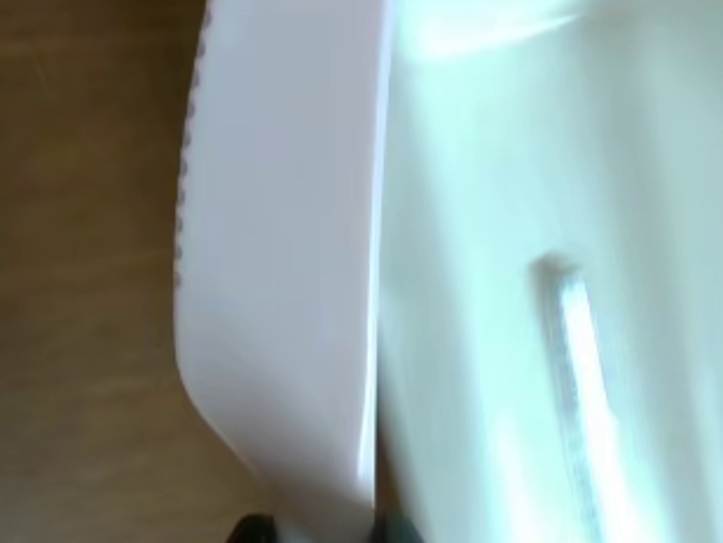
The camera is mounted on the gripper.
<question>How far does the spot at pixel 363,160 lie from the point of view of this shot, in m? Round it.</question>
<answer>approximately 0.08 metres</answer>
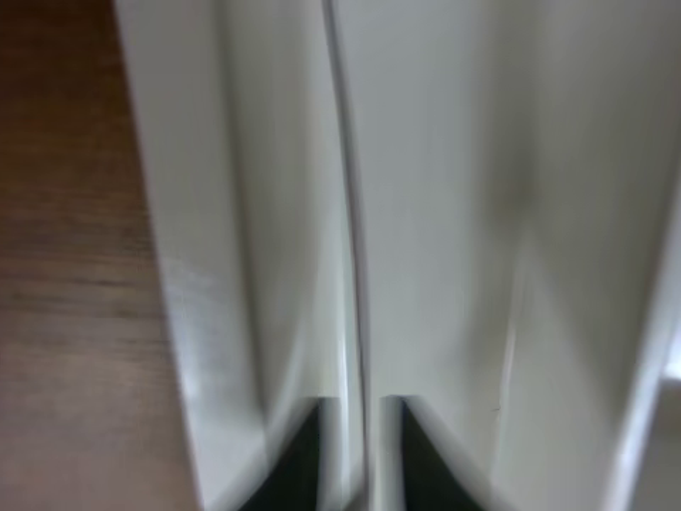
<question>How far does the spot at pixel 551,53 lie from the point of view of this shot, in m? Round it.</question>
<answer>approximately 0.11 metres</answer>
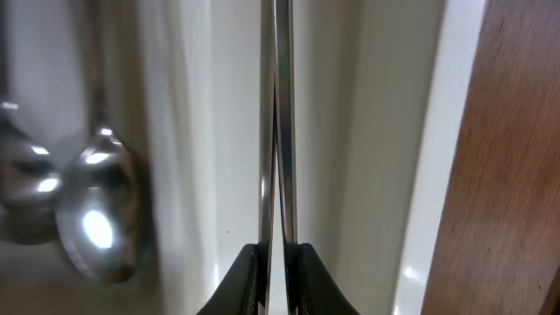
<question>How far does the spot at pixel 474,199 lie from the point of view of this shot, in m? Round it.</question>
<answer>approximately 0.19 metres</answer>
